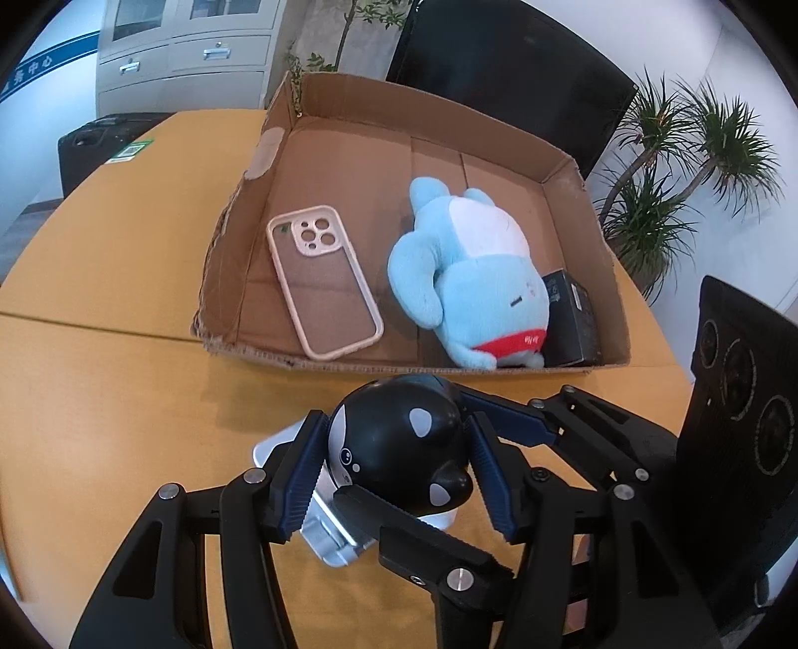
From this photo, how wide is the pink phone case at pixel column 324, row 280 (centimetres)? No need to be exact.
I'd put it at 8 centimetres.

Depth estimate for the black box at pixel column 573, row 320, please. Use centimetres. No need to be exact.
About 28 centimetres.

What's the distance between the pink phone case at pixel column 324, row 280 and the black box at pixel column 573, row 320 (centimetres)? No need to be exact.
Best guess: 25 centimetres.

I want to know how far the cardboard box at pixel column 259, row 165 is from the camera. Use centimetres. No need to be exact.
23 centimetres.

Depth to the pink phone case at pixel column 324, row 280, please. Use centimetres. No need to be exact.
That's 29 centimetres.

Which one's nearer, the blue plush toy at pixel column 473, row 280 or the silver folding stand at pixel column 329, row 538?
That's the silver folding stand.

